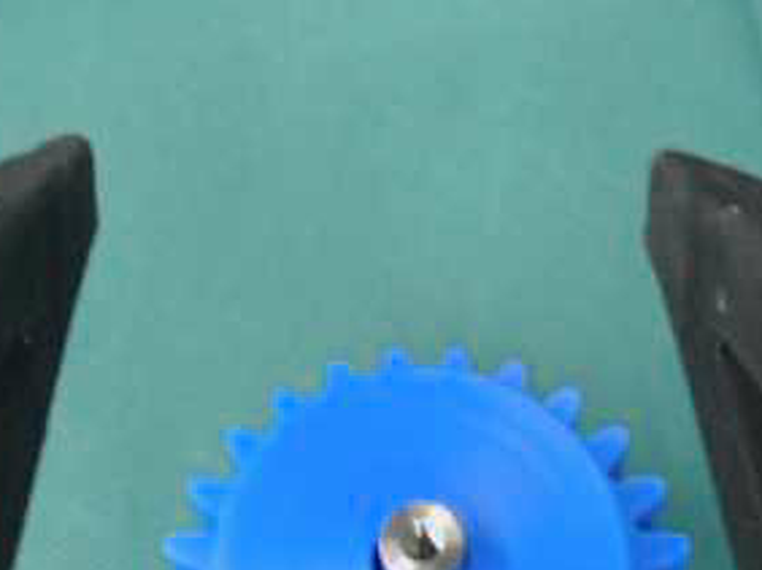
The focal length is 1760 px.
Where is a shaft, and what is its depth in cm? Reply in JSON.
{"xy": [420, 547], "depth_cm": 24.3}
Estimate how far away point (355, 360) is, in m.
0.31
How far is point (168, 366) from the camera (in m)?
0.31
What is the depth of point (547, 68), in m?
0.34
